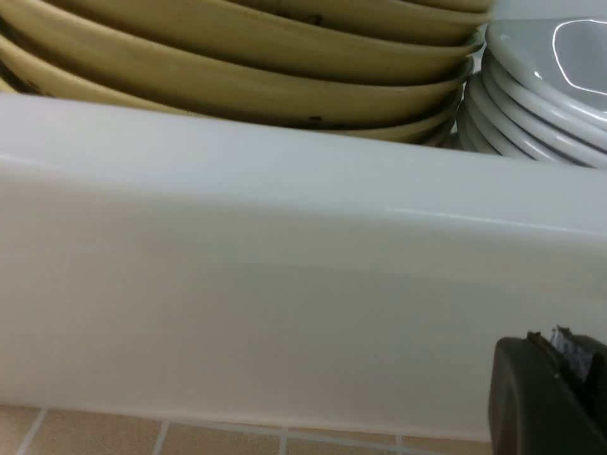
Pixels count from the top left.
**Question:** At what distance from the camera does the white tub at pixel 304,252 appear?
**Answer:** Seen from the camera, the white tub at pixel 304,252 lies at a depth of 5.9 inches.

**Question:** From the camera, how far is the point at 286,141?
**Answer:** Seen from the camera, the point at 286,141 lies at a depth of 6.0 inches.

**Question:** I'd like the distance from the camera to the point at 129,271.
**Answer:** The estimated depth of the point at 129,271 from the camera is 6.5 inches.

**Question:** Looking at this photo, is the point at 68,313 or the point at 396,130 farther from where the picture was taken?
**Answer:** As for the point at 68,313 and the point at 396,130, the farther away is the point at 396,130.

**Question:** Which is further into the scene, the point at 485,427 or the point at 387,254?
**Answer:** Of the point at 485,427 and the point at 387,254, the more distant from the viewpoint is the point at 485,427.

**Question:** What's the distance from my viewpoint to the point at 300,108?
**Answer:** Looking through the camera, the point at 300,108 is about 8.7 inches away.

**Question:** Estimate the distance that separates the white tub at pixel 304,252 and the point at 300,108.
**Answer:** A string stretched from the white tub at pixel 304,252 to the point at 300,108 would measure 3.5 inches.

